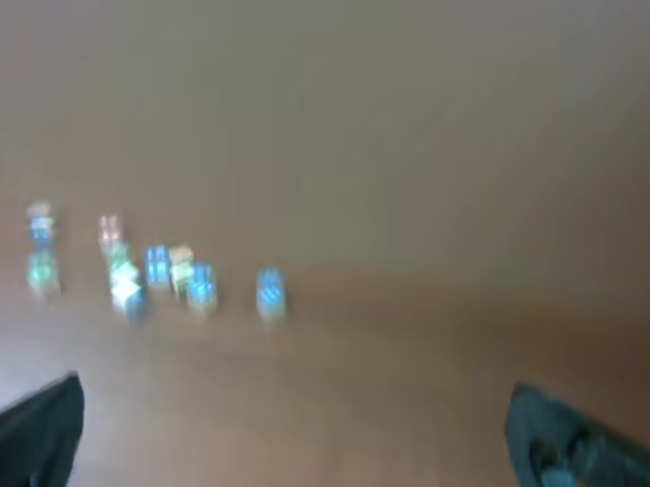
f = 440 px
depth to the point at <12, 283> (centimetres): 58.9
foreground pick, the point at <33, 448> vs the point at <381, 292>: point at <33, 448>
distance the point at <12, 283> to the point at <33, 448> (centimetres): 64.8
the point at <102, 210> depth estimate (centimetres): 69.3
camera range to the point at <140, 150> (centimetres): 61.7
